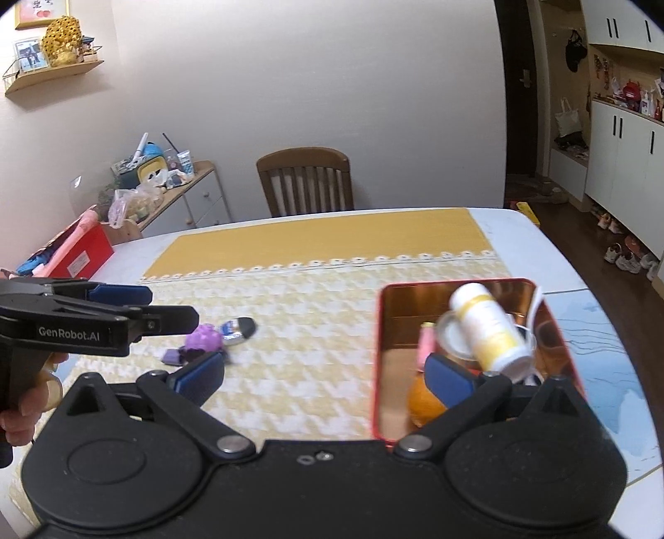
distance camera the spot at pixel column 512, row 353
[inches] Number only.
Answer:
8.3
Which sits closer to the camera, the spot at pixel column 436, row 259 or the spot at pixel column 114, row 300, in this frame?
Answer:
spot at pixel column 114, row 300
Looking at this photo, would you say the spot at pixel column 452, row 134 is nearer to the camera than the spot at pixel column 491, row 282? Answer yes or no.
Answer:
No.
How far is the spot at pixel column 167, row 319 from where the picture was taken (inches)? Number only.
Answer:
7.3
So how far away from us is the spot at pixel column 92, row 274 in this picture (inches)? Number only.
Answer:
26.5
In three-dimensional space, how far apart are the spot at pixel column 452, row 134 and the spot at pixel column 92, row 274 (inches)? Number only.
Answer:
53.5
